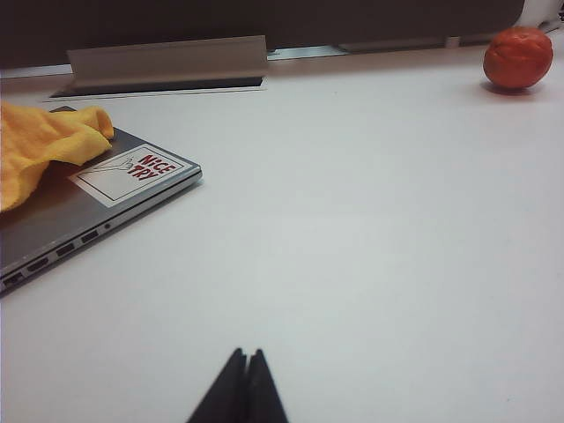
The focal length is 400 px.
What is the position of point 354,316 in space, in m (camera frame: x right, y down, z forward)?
(0.044, 0.069, 0.258)

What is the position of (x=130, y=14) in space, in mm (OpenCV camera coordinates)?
(-274, -344, 708)

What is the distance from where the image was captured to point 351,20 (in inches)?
26.76

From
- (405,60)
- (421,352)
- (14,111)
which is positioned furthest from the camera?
(405,60)

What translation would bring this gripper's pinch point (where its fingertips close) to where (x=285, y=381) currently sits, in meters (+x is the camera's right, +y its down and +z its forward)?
(0.008, 0.060, 0.132)

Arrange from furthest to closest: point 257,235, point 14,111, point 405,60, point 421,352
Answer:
point 405,60, point 14,111, point 257,235, point 421,352

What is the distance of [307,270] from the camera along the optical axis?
0.296 metres

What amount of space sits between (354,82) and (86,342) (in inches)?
19.76

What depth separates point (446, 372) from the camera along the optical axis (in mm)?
222

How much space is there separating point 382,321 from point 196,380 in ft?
0.387

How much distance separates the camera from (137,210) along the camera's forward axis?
1.202 feet

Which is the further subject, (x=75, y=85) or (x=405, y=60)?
(x=75, y=85)

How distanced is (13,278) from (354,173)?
0.997 ft

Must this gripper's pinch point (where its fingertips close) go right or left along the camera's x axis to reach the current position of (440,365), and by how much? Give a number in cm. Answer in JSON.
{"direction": "right", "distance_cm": 9.5}

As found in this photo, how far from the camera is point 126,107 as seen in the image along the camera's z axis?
2.020 feet

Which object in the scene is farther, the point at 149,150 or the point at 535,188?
the point at 149,150

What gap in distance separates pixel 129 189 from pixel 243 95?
0.295 meters

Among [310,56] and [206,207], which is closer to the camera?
[206,207]

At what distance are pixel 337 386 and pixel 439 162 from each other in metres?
0.260

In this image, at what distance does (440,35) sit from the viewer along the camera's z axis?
0.684m

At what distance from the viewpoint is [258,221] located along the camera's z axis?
34.9 cm

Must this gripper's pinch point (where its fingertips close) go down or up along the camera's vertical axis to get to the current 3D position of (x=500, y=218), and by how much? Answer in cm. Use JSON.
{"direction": "up", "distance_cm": 3.1}

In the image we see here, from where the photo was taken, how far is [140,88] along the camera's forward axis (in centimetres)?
69.0

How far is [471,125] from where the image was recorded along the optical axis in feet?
1.498

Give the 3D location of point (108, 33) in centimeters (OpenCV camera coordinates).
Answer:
(-32.4, -32.3, 73.3)

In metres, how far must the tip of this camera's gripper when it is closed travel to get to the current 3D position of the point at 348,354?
0.156

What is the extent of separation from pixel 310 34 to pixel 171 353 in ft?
1.998
